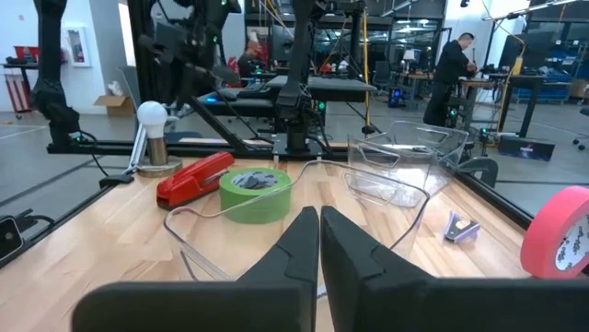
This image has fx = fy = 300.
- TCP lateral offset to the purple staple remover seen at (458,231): right 236 millimeters
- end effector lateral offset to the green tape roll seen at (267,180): left 53 millimeters
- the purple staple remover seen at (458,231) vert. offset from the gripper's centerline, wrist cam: down 187 millimeters
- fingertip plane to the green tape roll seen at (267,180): 376 millimeters
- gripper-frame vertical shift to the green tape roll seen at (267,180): down 144 millimeters
